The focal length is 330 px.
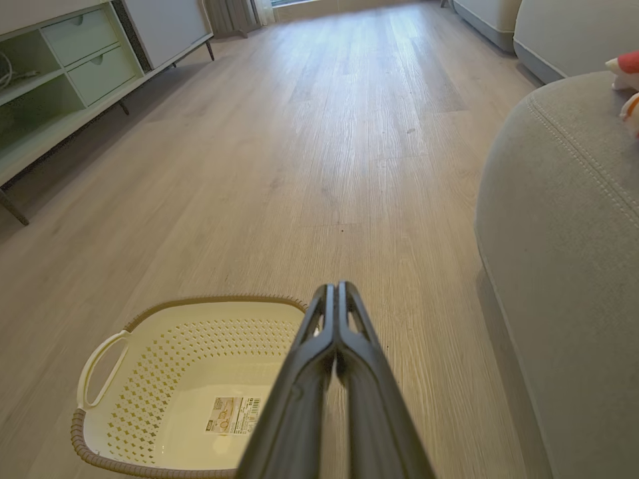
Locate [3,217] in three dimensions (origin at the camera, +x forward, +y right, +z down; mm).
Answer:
(1221, -1158, -79)

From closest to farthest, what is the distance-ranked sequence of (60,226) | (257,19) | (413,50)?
(60,226) < (413,50) < (257,19)

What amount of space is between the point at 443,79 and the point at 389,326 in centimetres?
129.6

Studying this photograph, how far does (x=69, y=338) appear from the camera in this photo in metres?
0.72

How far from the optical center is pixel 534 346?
341 millimetres

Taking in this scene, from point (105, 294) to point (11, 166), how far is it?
649 millimetres

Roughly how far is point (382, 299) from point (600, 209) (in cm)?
42.0

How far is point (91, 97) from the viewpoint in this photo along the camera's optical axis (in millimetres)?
1388

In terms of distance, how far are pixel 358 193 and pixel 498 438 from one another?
637mm

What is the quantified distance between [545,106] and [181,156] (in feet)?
4.12

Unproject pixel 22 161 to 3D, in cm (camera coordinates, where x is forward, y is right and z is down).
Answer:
(109.4, -97.6, -25.5)

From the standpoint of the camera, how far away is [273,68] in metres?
2.06

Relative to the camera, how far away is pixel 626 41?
71.9 cm

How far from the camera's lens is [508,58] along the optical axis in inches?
59.12

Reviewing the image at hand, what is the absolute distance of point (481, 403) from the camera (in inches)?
18.24

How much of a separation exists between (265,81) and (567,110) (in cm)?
182.2

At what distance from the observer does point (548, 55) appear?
1.08m

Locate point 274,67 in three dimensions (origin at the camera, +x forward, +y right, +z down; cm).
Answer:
(208.8, -28.2, -108.5)

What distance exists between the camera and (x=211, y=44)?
10.104ft

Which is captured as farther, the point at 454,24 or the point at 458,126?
the point at 454,24

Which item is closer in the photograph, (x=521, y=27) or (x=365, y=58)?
(x=521, y=27)

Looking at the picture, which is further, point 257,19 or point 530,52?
point 257,19

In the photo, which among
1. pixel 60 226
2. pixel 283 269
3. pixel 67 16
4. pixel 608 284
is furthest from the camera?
pixel 67 16
